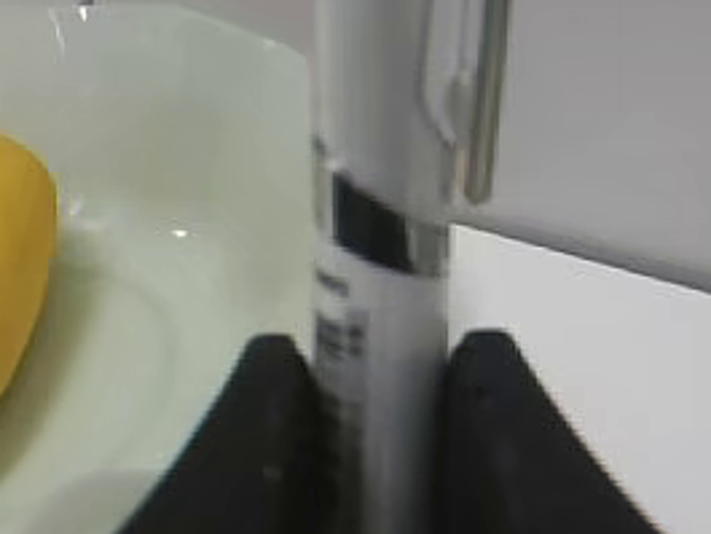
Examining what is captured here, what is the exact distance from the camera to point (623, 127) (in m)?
0.345

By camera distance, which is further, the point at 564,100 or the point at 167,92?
the point at 167,92

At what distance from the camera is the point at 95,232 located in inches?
16.93

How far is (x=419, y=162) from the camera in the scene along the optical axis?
99mm

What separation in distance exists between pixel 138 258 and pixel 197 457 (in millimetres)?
331

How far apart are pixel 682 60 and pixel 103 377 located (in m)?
0.190

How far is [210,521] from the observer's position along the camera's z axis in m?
0.089

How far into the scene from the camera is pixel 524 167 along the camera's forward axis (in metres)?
0.376

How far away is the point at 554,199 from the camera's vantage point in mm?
379

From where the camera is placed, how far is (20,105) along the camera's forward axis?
42.2 centimetres

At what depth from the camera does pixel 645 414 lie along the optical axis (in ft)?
1.025

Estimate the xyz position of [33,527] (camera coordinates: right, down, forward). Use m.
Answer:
(-0.078, 0.063, 0.331)

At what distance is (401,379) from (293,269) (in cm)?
28.1

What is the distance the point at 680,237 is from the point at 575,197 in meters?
0.032

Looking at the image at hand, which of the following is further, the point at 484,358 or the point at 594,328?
the point at 594,328

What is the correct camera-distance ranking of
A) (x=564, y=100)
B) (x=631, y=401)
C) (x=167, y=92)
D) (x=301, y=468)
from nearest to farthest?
(x=301, y=468), (x=631, y=401), (x=564, y=100), (x=167, y=92)

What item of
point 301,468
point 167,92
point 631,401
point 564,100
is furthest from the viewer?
point 167,92

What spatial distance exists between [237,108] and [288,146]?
0.076ft

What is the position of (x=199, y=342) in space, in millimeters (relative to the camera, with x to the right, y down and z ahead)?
(-46, 22, 396)

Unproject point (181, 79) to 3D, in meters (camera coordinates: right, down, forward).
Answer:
(-0.055, -0.059, 0.413)

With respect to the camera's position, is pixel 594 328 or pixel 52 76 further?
pixel 52 76

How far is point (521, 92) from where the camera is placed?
1.164 feet

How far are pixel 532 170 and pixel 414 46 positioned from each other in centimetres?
28.5
